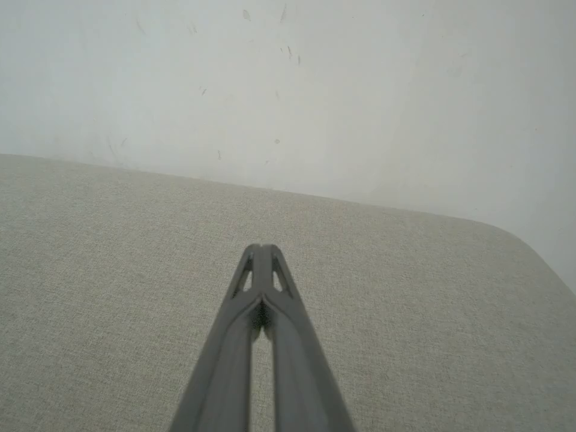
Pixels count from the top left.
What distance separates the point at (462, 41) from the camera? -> 48.4 cm
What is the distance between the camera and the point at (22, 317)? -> 23.9 cm
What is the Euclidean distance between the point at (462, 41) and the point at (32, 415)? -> 69.2 cm
